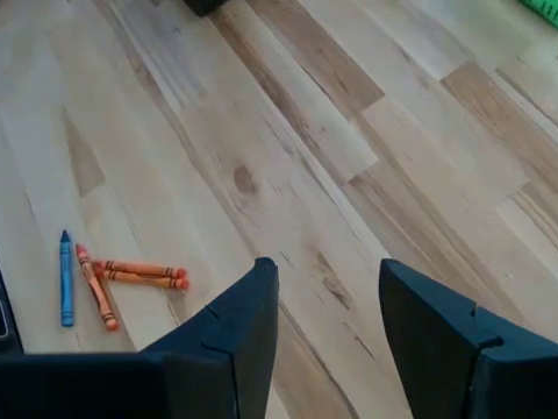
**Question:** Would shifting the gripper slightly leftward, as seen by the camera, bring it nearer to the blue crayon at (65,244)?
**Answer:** yes

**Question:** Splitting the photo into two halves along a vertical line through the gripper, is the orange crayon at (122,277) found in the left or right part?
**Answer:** left

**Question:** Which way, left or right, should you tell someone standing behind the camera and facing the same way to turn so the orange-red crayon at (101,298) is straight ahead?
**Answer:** left

